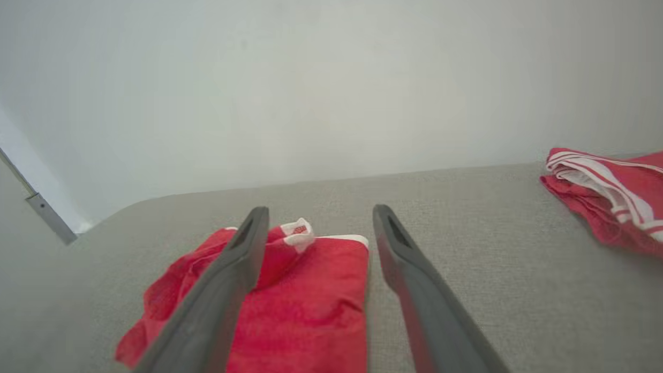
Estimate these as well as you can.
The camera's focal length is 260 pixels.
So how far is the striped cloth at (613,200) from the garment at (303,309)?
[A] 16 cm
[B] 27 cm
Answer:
B
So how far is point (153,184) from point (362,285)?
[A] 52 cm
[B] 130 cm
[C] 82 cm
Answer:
C
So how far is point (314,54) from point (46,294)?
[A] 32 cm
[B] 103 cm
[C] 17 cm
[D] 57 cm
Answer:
D
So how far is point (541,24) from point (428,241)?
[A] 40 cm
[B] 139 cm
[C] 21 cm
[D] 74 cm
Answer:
A
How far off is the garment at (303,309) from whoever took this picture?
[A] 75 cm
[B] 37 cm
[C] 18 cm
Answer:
C
